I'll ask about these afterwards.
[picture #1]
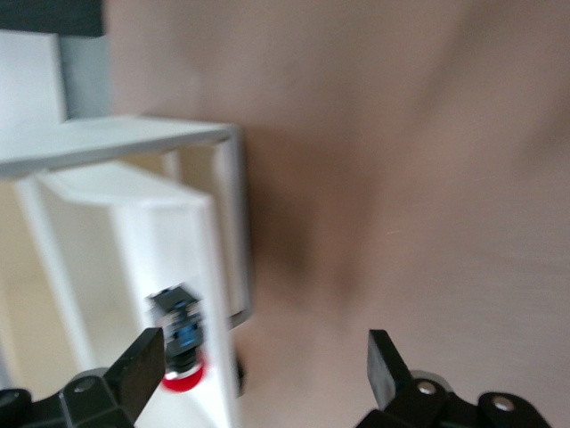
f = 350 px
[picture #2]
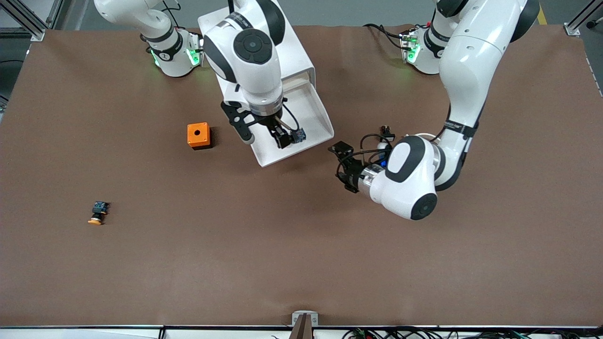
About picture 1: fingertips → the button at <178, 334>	4.8in
